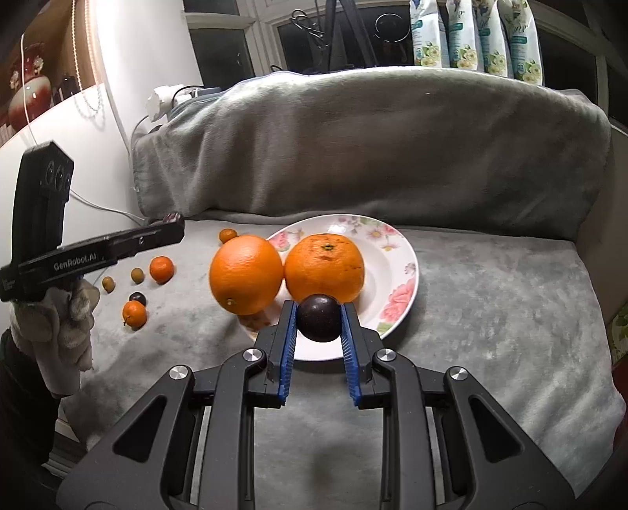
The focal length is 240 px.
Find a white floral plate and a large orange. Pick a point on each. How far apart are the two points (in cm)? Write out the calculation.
White floral plate: pixel (387, 296), depth ≈ 20.3 cm
Large orange: pixel (325, 263), depth ≈ 19.3 cm
Gap in the image plane ≈ 6.3 cm
Depth gap = 20.3 - 19.3 = 1.0 cm
Distance = √(gap in the image plane² + depth gap²) = √(6.3² + 1.0²) = 6.4 cm
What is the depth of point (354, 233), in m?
0.273
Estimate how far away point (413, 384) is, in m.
0.061
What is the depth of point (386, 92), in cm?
20.5
